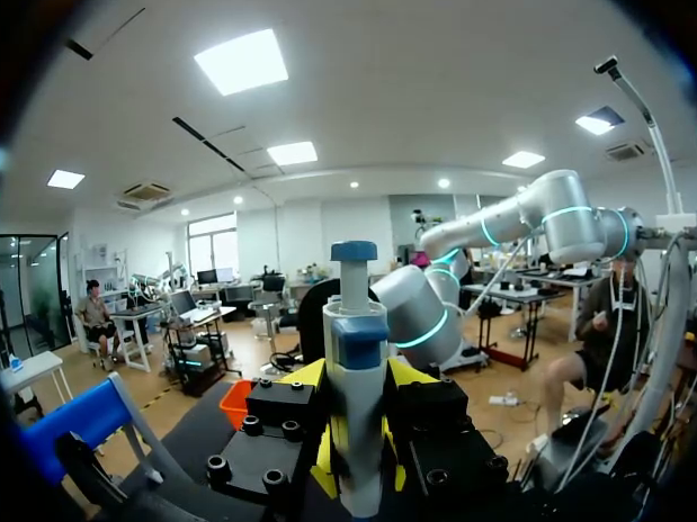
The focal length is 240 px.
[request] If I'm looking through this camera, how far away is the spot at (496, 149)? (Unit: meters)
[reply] 2.861 m.
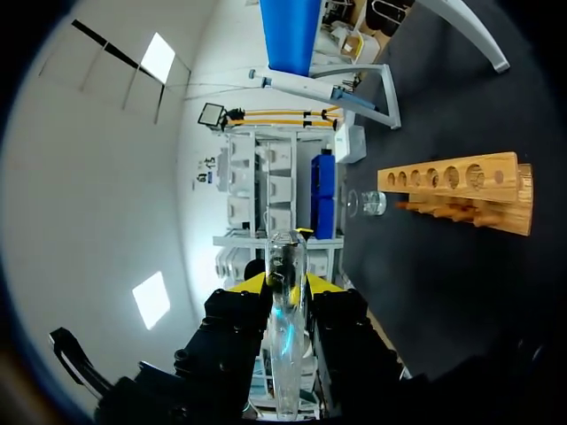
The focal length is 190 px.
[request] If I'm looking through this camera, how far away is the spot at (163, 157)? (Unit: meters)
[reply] 2.033 m.
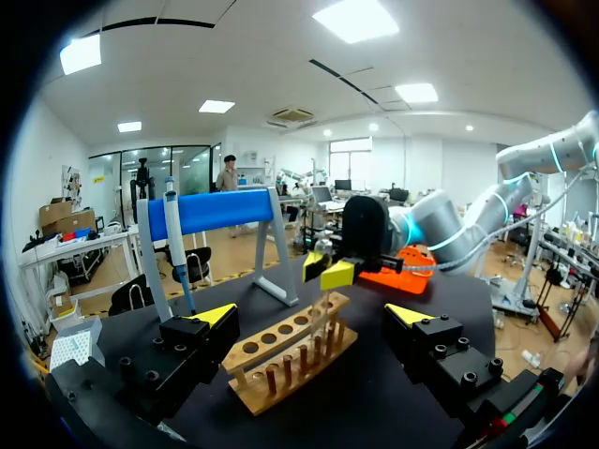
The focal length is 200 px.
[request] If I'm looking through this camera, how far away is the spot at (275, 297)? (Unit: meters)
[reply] 0.482 m.
